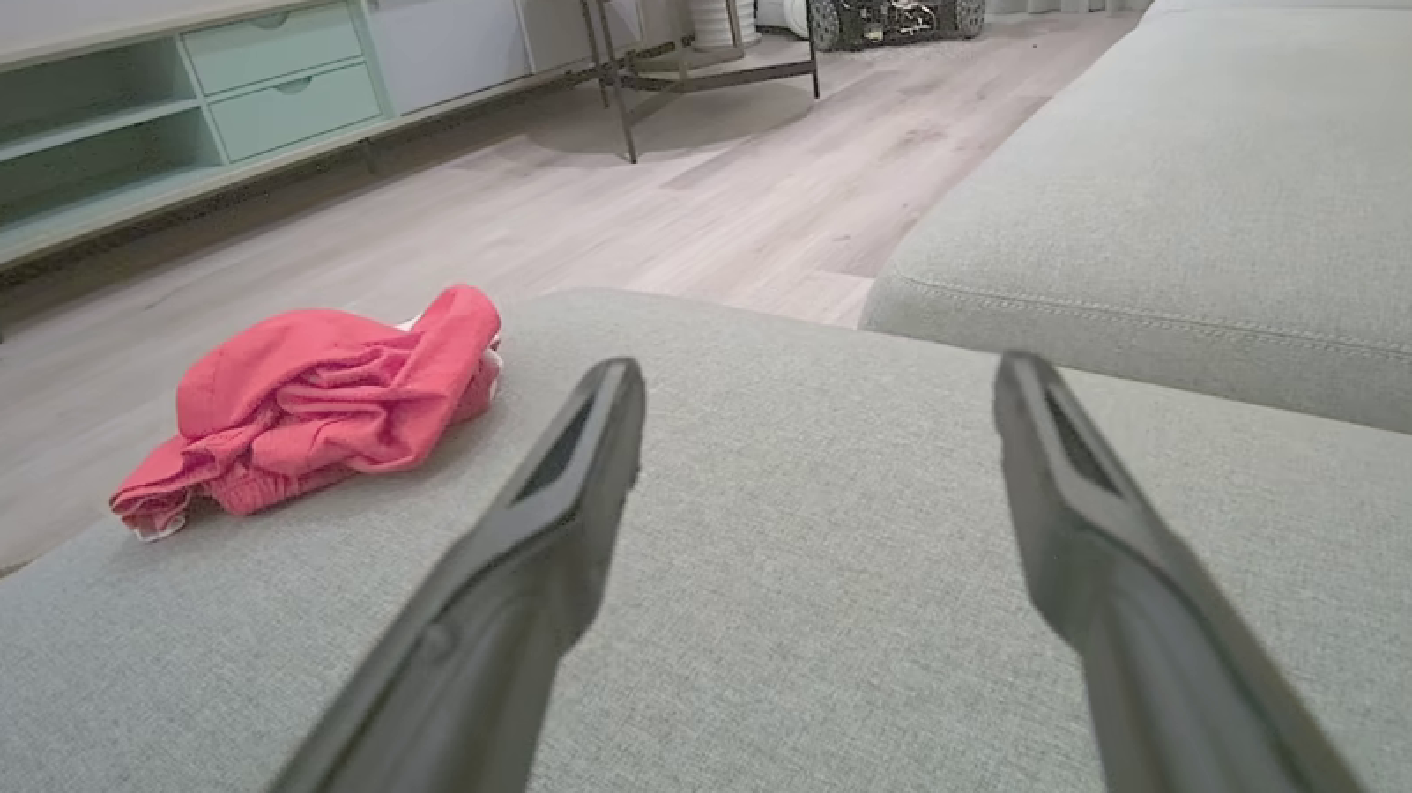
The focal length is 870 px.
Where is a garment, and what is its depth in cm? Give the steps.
Pixel: (323, 399)
Endpoints: (161, 444), (491, 349)
Span in the image = sqrt((491 - 161)^2 + (444 - 349)^2) = 343 px
Physical span: about 18.1 cm
Depth = focal length * physical span / span in the image = 870 * 18.1 / 343 = 45.9 cm
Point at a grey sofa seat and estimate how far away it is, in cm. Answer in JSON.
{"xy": [1303, 219], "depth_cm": 62.2}
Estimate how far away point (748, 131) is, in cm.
239.0
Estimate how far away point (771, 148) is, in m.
2.21
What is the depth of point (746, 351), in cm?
52.0
